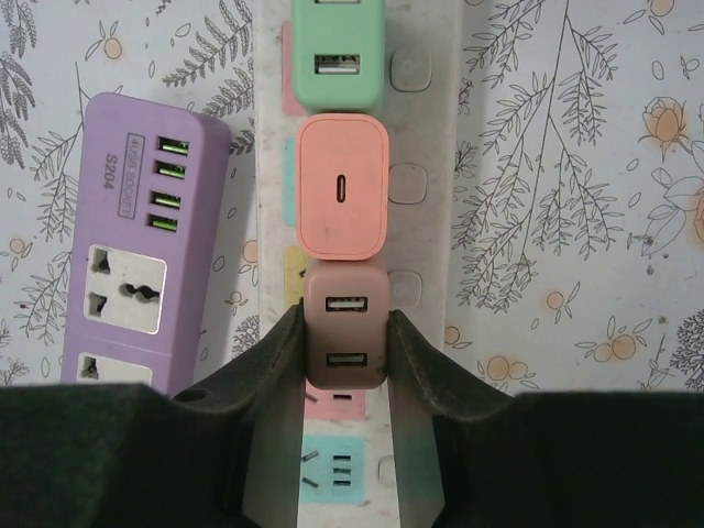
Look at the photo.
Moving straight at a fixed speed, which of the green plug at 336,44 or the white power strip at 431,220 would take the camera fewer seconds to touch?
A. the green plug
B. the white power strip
A.
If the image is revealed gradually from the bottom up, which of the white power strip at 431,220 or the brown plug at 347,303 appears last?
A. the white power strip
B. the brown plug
A.
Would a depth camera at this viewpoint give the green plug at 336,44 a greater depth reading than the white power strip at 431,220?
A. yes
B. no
B.
